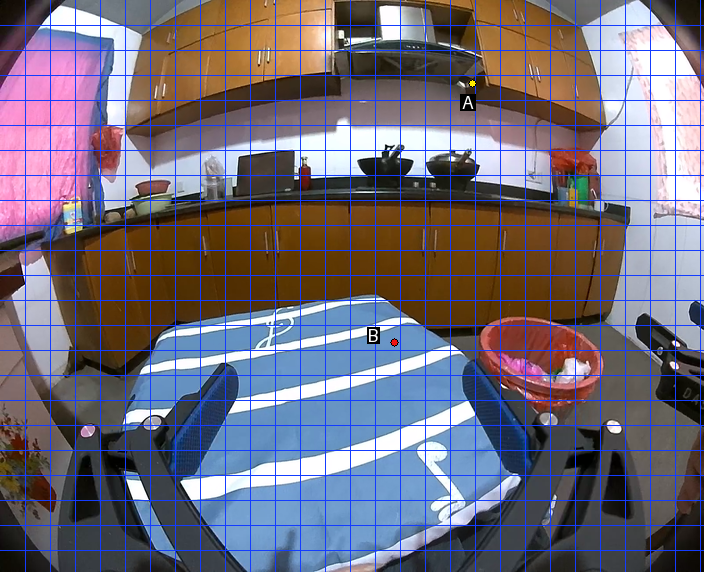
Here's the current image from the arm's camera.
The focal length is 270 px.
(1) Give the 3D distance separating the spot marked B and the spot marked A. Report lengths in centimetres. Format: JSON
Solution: {"answer_cm": 182.4}
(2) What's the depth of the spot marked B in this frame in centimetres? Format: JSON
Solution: {"answer_cm": 48.6}
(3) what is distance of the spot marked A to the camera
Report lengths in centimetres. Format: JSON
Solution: {"answer_cm": 130.3}
